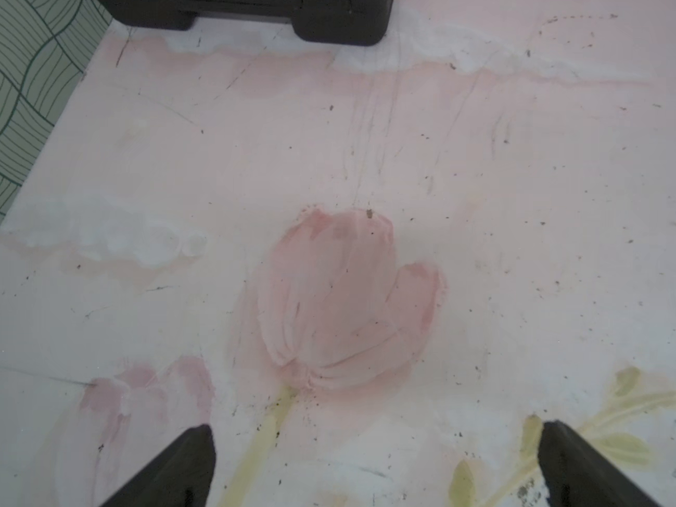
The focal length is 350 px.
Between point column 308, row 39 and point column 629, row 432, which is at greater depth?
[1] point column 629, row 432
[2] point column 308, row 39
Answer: 2
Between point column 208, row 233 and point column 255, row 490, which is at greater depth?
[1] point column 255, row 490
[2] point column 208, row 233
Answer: 2
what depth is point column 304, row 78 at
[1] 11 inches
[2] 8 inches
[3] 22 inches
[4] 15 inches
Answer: 1
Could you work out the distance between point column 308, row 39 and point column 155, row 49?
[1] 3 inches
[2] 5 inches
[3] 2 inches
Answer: 2
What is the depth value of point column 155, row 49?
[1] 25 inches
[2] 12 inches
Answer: 2
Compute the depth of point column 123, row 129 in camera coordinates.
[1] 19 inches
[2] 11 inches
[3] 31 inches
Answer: 2
